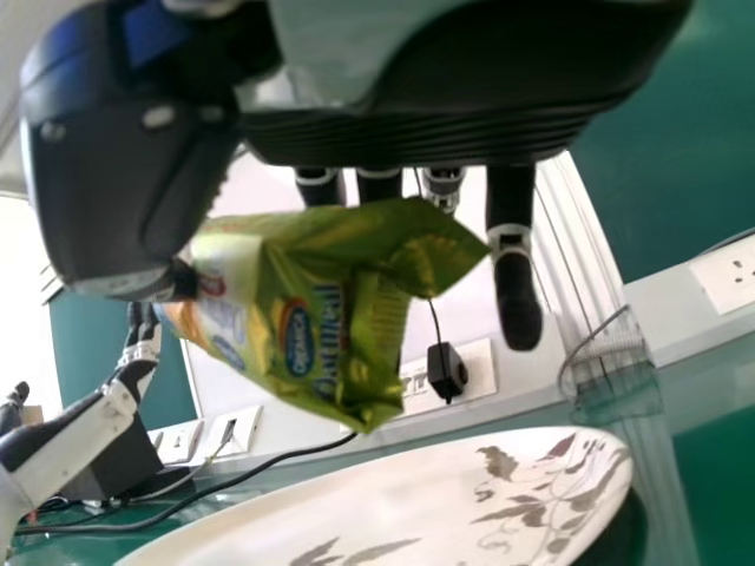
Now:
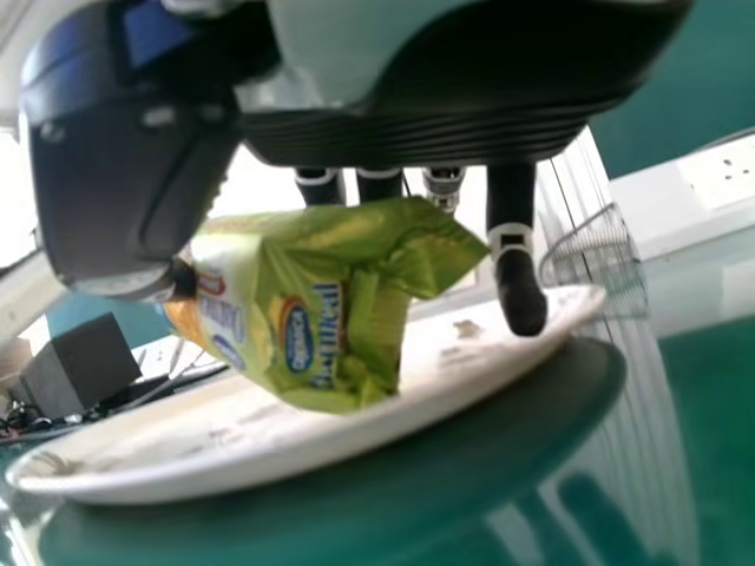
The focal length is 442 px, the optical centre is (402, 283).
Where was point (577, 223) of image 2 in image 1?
[593, 325]
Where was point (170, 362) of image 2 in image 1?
[188, 450]
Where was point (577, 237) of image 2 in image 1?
[594, 342]
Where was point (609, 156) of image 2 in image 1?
[622, 256]
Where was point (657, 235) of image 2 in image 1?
[671, 342]
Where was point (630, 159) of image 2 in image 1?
[643, 262]
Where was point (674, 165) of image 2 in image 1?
[686, 268]
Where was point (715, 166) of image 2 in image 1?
[726, 268]
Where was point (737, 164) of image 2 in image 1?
[747, 266]
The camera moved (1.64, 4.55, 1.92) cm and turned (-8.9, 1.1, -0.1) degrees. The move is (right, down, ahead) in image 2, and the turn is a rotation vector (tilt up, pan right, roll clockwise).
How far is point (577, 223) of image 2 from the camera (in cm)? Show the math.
Same point in image 1: (593, 325)
Lens distortion: too large to triangulate
Depth ≈ 53.5 cm
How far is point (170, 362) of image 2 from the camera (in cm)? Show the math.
Same point in image 1: (188, 450)
Lens distortion: too large to triangulate
Depth ≈ 73.7 cm
